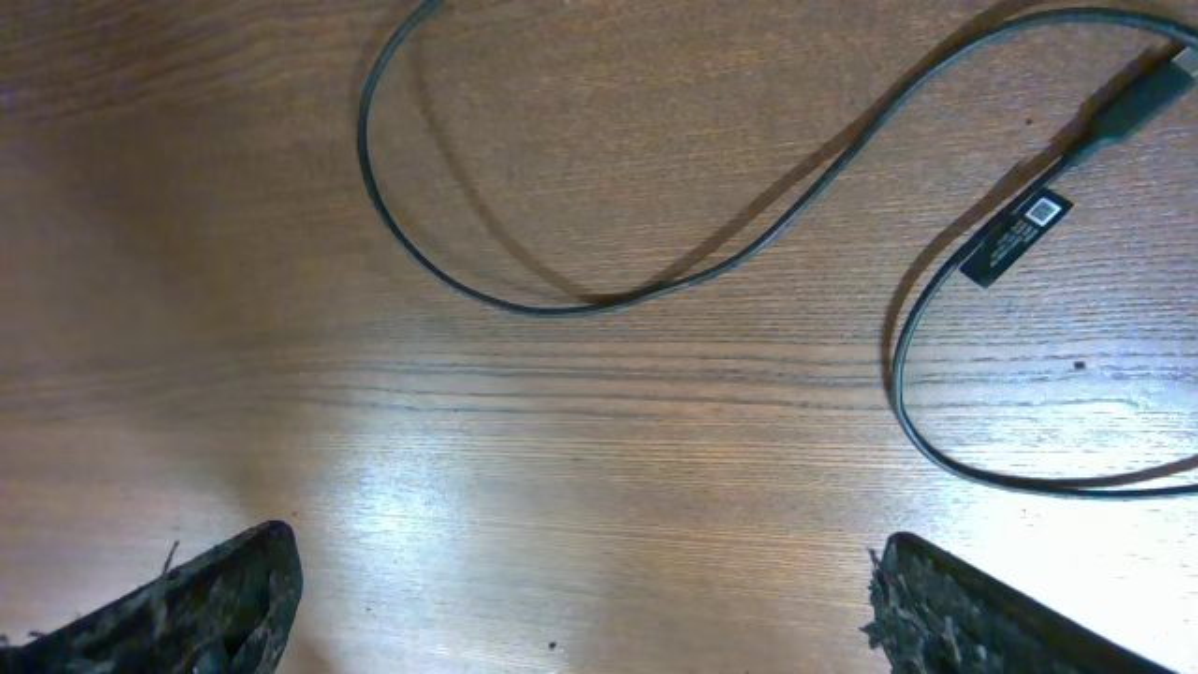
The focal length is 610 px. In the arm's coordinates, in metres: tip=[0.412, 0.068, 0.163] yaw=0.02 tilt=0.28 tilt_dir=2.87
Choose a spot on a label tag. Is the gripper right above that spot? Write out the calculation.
Label tag: at (1021, 216)
Going straight down, the gripper lands at: (708, 285)
Gap right in the image ≈ 0.104 m
Gap up in the image ≈ 0.034 m
Image right, in the arm's axes = (cos(yaw), sin(yaw)) = (cos(0.02), sin(0.02)) = (1.000, 0.020)
Image up, in the arm's axes = (-sin(yaw), cos(yaw)) = (-0.020, 1.000)
Move = gap right × image right + gap up × image up = 0.104 × (1.000, 0.020) + 0.034 × (-0.020, 1.000) = (0.103, 0.036) m
New position = tip + move = (0.412, 0.068) + (0.103, 0.036) = (0.515, 0.104) m
Length of the move = √(0.103² + 0.036²) = 0.109 m
Lined up (within 0.02 m)? 0.109 ≥ 0.02, so no
